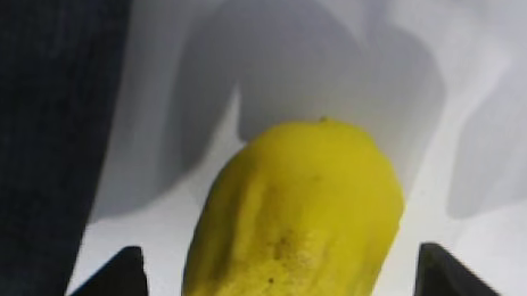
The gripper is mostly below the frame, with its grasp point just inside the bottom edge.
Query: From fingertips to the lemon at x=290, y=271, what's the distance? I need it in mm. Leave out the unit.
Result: 7
